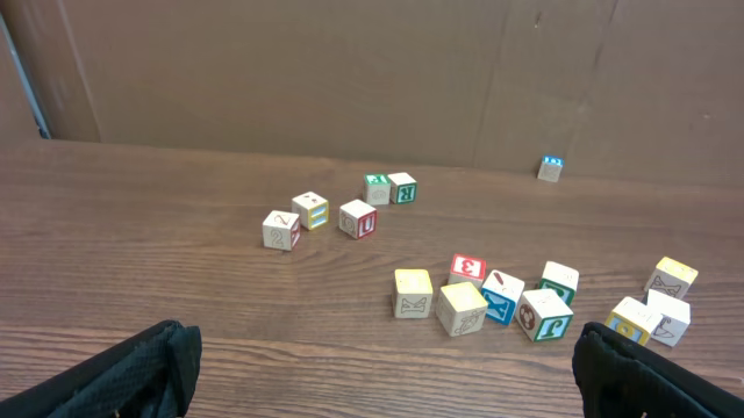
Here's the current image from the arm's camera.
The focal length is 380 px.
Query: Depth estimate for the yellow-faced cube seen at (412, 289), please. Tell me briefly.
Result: I'd estimate 0.316 m.
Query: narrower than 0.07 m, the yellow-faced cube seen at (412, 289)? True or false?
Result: true
